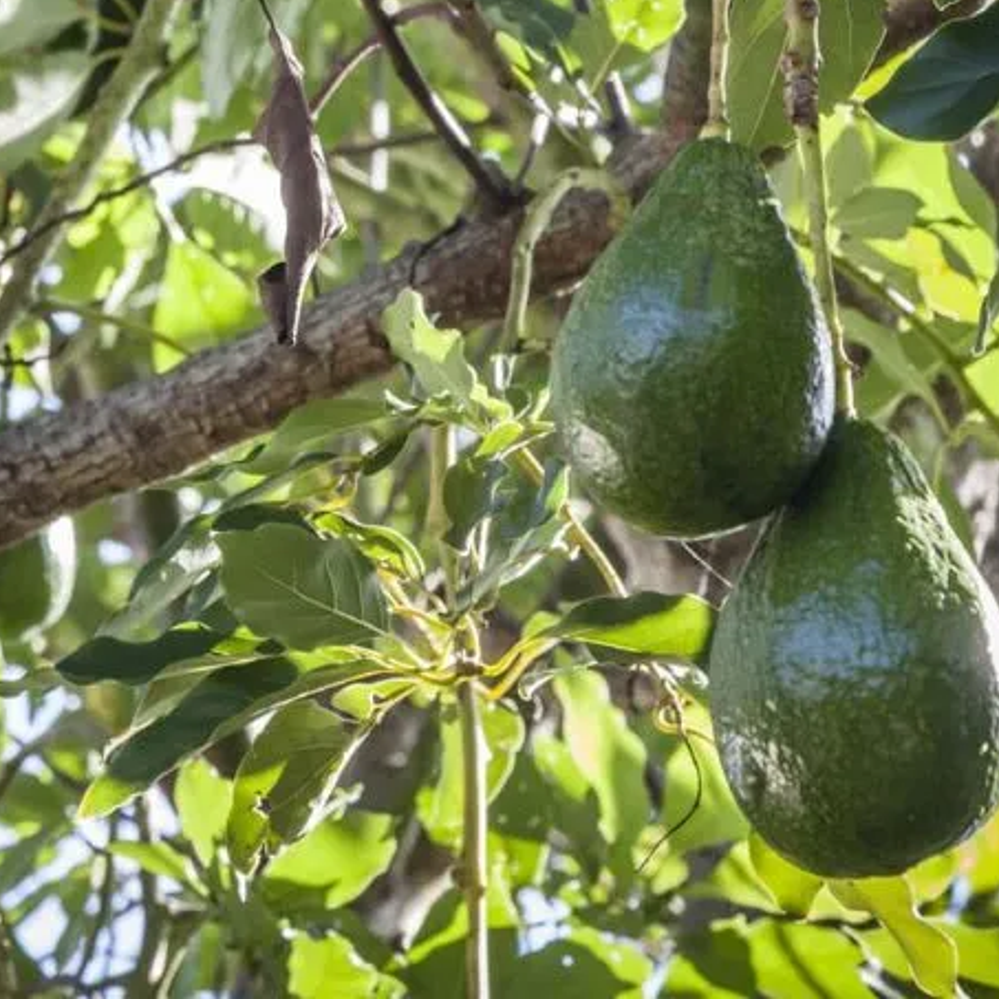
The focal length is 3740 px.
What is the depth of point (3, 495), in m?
1.442
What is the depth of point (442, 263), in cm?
142.8
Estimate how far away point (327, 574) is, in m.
1.182
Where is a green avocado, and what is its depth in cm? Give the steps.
Location: (865, 671)
Edge pixels: (852, 420), (869, 874)
Span in pixels = sqrt((869 - 852)^2 + (874 - 420)^2) = 454 px
True span: about 11.7 cm
Distance = focal length * true span / span in pixels = 3740 * 11.7 / 454 = 96.4 cm
